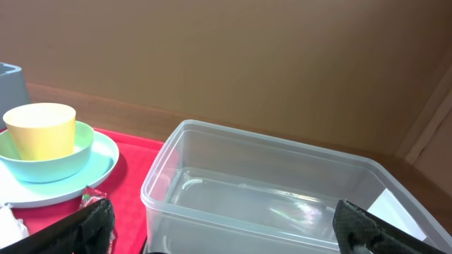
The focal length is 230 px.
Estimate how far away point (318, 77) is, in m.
0.57
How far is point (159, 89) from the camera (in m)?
0.60
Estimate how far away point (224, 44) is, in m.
0.55
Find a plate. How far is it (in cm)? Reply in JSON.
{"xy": [27, 195], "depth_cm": 28.8}
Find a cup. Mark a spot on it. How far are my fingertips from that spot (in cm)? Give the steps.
Where the fingertips would meet: pixel (223, 210), depth ~ 9.5 cm
Cup: pixel (39, 122), depth ~ 29.1 cm
Forward = object depth - fingertip depth = 29.1 - 9.5 = 19.6 cm
Right of the fingertips ~ -23.6 cm
Down from the fingertips ~ -4.0 cm
Straight-line distance = sqrt(forward**2 + right**2 + down**2) = sqrt(19.6**2 + (-23.6)**2 + (-4.0)**2) = 30.9 cm
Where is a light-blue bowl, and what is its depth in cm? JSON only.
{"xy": [35, 171], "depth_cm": 29.6}
